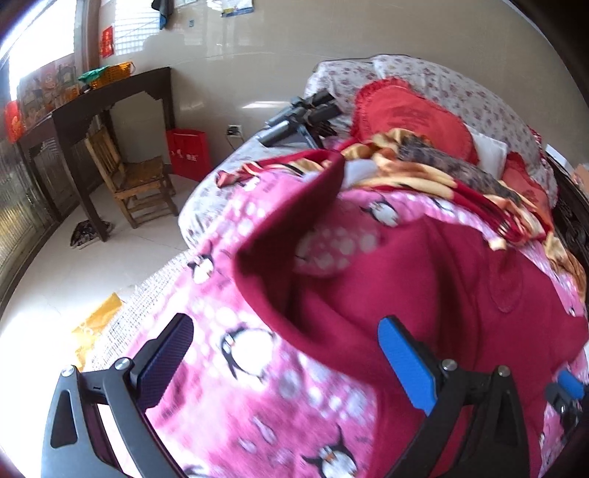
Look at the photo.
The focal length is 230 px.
The camera sees point <374, 246> at a depth of 23 centimetres.
The camera sees point <231, 150> at a depth of 128 centimetres.
The camera sees point <469, 275> at a depth of 20 centimetres.
The camera sees point <279, 398> at a depth of 14 centimetres.
The camera sees point <253, 410> at a depth of 14 centimetres.
The camera sees point <440, 273> at a depth of 19 centimetres.
Point <189, 210> sits 39 centimetres from the camera.
The vector from point <231, 150> to point <469, 275> has a length of 137 centimetres.
